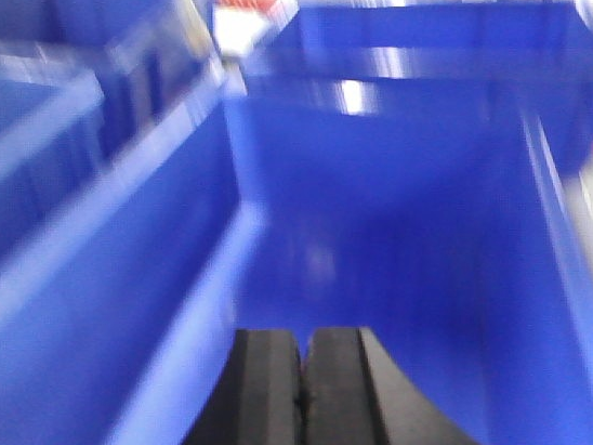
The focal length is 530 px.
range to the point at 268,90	0.607 meters
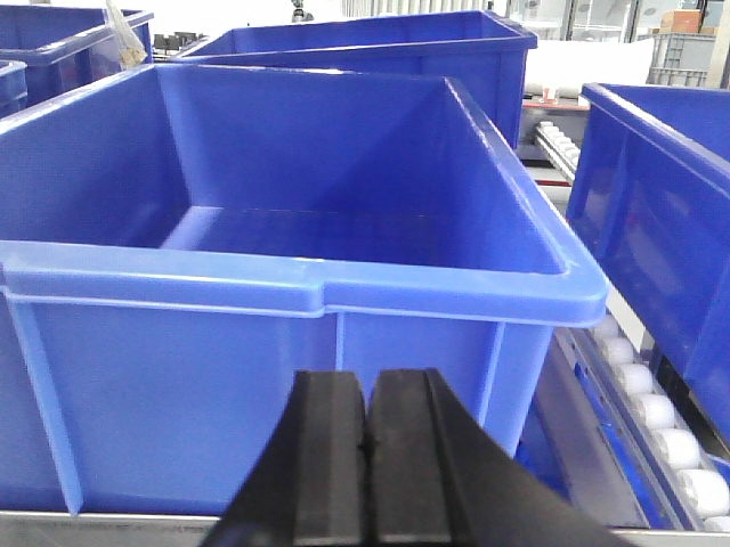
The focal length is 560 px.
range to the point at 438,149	0.648 meters
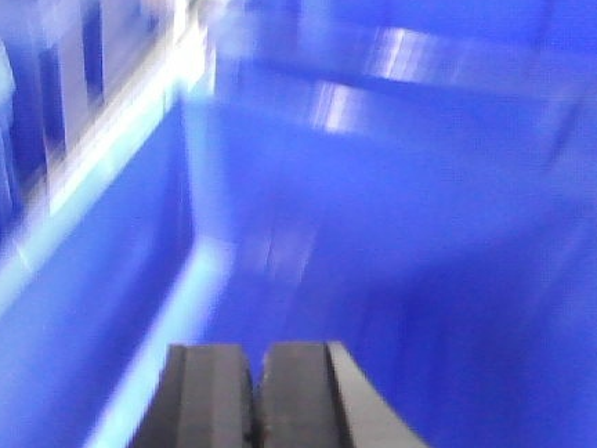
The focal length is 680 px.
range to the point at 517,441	0.540 meters
